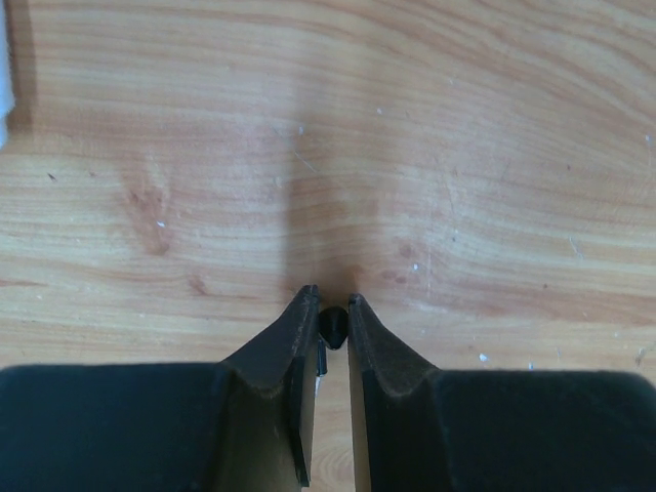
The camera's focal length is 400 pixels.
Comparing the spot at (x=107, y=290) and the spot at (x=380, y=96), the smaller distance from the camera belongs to the spot at (x=380, y=96).
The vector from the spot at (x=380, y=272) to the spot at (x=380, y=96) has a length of six centimetres.
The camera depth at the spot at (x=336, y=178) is thirteen centimetres.
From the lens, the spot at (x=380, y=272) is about fifteen centimetres away.
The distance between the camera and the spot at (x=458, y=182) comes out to thirteen centimetres.
